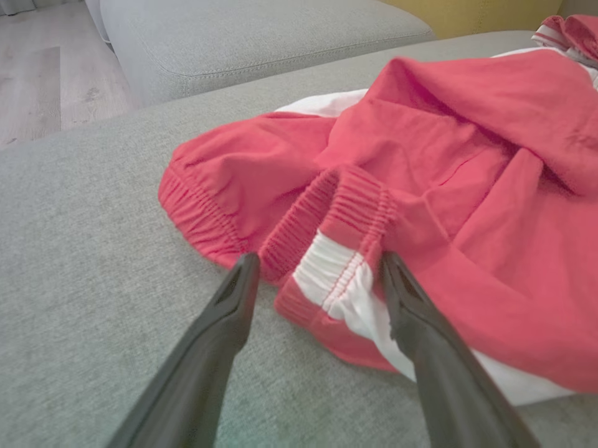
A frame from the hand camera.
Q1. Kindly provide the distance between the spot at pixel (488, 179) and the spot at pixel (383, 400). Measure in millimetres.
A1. 111 mm

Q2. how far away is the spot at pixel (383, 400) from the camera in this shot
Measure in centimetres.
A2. 9.9 cm

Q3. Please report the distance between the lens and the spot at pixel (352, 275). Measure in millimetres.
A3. 97 mm

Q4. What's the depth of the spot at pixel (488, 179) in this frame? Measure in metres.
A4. 0.141 m

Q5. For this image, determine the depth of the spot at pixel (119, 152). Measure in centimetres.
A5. 21.4 cm

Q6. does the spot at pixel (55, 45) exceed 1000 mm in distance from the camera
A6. yes

